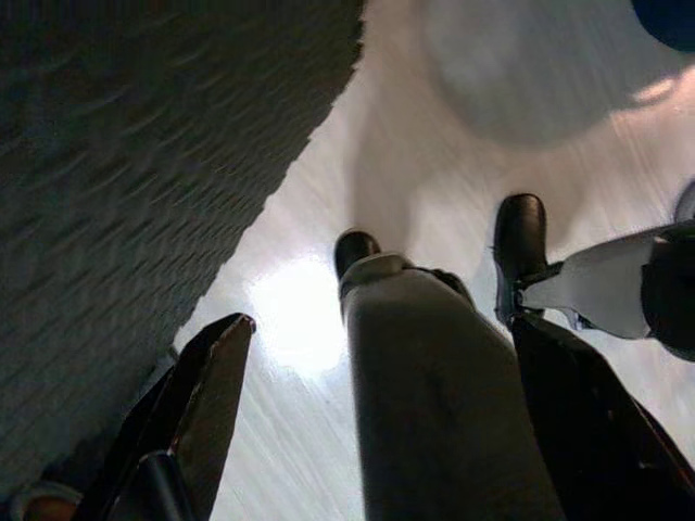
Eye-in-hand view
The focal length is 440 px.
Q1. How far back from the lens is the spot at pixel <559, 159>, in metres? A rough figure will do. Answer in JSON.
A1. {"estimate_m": 0.60}

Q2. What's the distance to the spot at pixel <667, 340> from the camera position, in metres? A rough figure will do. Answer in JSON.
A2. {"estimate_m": 0.33}

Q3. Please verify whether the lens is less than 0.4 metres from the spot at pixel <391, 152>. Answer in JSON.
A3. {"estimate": false}

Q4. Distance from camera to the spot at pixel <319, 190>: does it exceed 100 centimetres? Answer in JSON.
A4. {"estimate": false}

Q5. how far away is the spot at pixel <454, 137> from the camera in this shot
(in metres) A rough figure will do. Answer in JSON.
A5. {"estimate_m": 0.59}

